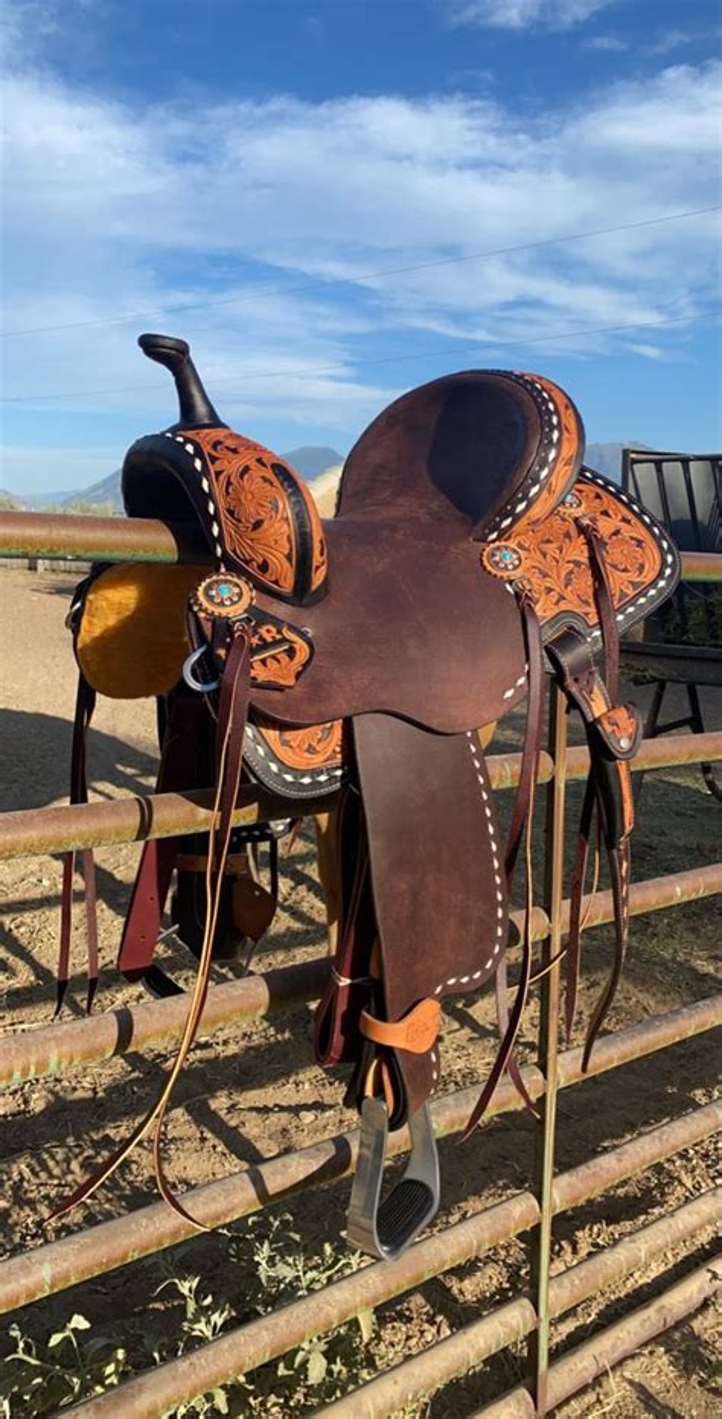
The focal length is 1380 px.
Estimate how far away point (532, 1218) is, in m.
1.612
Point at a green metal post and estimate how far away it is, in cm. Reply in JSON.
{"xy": [549, 1049], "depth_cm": 162.0}
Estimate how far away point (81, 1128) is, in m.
2.397
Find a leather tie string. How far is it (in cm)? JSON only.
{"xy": [512, 854], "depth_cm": 143.0}
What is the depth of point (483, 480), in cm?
155.0
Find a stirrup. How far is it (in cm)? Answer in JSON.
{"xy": [407, 1192], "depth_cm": 135.9}
